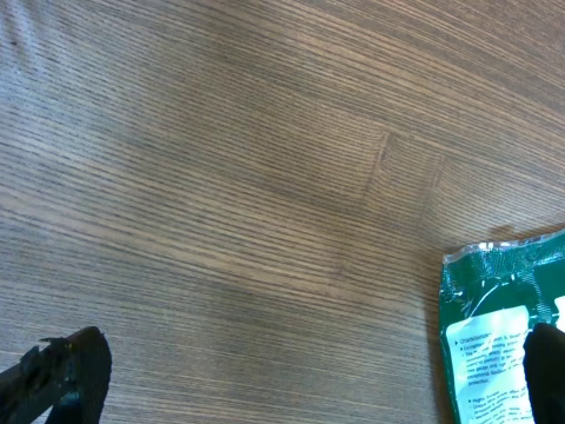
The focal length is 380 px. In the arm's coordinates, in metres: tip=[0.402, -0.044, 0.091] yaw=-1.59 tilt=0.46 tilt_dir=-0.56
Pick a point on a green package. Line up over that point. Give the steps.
Green package: at (545, 278)
Where the gripper would land: (273, 266)
Error right in the image ≈ 0.159 m
Error up in the image ≈ -0.011 m
Image right, in the arm's axes = (cos(yaw), sin(yaw)) = (cos(-1.59), sin(-1.59)) = (-0.019, -1.000)
Image up, in the arm's axes = (-sin(yaw), cos(yaw)) = (1.000, -0.019)
Move = error right × image right + error up × image up = 0.159 × (-0.019, -1.000) + (-0.011) × (1.000, -0.019) = (-0.014, -0.159) m
New position = tip + move = (0.402, -0.044) + (-0.014, -0.159) = (0.388, -0.203) m
Distance to move = √((-0.014)² + (-0.159)²) = 0.160 m
Lined up to begin with (within 0.02 m)? 0.160 ≥ 0.02, so no
